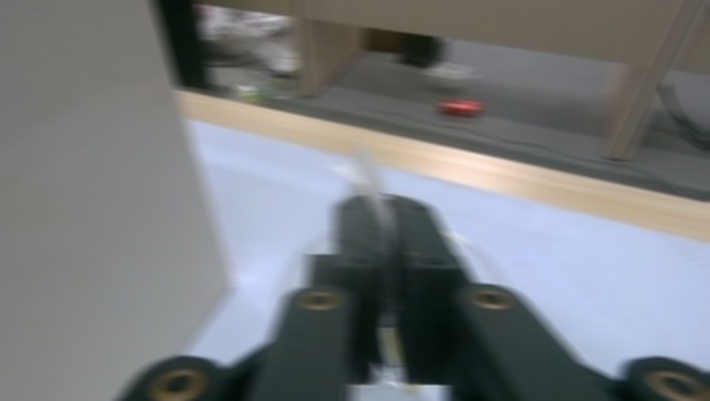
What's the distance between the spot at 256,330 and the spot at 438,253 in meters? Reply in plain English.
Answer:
The spot at 256,330 and the spot at 438,253 are 0.17 meters apart.
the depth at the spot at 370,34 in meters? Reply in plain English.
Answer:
The distance from the camera to the spot at 370,34 is 2.04 meters.
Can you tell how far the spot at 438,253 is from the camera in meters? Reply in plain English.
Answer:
Seen from the camera, the spot at 438,253 lies at a depth of 0.08 meters.
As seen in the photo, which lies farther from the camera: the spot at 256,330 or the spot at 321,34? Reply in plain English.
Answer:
Seen from the camera, of the spot at 256,330 and the spot at 321,34 the further one is the spot at 321,34.
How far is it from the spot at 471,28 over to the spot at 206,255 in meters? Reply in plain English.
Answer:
Measured in 3D, the distance from the spot at 471,28 to the spot at 206,255 is 1.34 meters.
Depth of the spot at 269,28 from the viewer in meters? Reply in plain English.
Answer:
The distance between the lens and the spot at 269,28 is 2.13 meters.
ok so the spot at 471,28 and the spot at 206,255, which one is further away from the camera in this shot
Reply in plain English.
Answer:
Out of the spot at 471,28 and the spot at 206,255, the one further from the camera is the spot at 471,28.
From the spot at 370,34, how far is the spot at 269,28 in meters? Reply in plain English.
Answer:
Measured in 3D, the distance from the spot at 370,34 to the spot at 269,28 is 0.51 meters.
